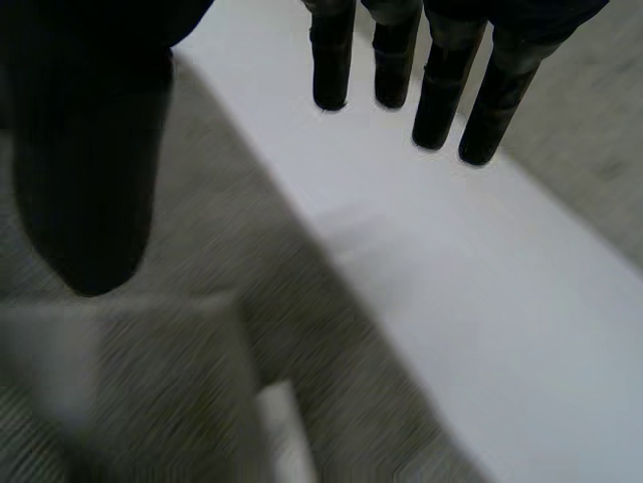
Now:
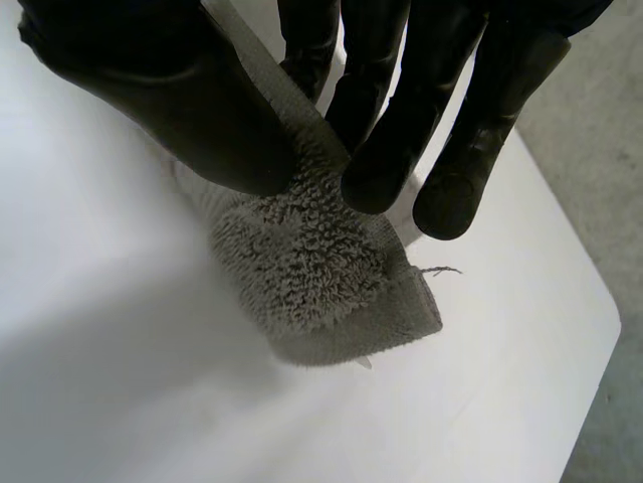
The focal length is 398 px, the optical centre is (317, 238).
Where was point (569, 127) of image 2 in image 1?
out of view
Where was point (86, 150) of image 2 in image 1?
out of view
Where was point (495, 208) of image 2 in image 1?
out of view
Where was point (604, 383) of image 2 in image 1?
out of view
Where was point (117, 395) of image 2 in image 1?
out of view
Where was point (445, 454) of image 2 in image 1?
out of view
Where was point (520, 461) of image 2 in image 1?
out of view
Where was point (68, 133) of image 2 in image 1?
out of view
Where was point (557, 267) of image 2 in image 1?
out of view
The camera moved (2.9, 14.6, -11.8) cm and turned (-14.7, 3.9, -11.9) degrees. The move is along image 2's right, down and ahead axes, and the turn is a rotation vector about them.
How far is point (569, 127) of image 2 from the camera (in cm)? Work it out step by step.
Same point in image 1: out of view, so can't triangulate
Estimated depth ≈ 61.2 cm
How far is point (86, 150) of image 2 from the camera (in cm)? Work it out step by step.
Same point in image 1: out of view, so can't triangulate
Estimated depth ≈ 24.0 cm
